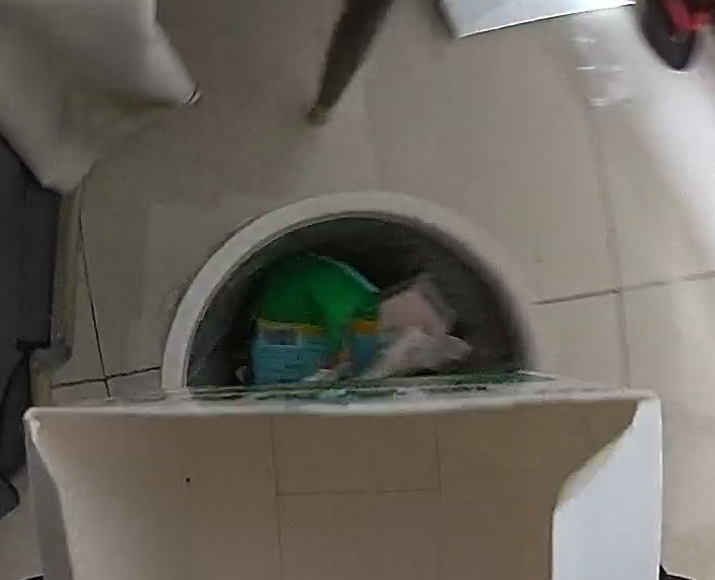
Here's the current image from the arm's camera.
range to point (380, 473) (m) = 0.078
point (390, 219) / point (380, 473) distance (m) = 0.316
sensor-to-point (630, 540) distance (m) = 0.077
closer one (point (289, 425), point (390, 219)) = point (289, 425)
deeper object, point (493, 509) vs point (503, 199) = point (503, 199)
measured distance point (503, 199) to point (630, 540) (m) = 0.603
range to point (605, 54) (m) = 0.672
